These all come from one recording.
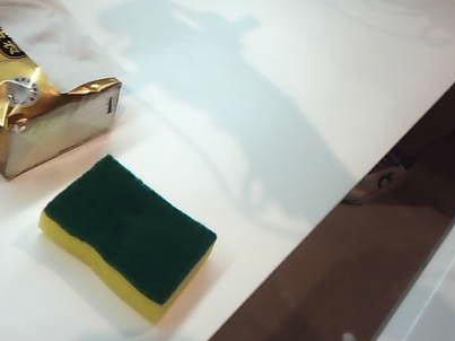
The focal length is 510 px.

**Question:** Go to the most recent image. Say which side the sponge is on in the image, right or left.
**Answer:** left

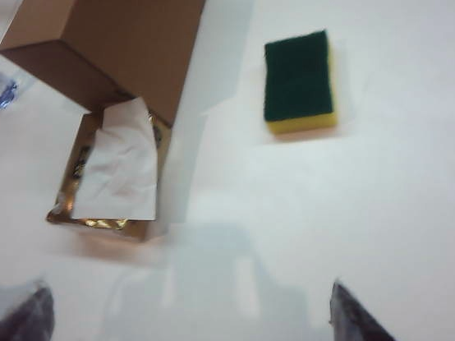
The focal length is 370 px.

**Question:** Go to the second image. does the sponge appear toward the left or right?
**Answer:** right

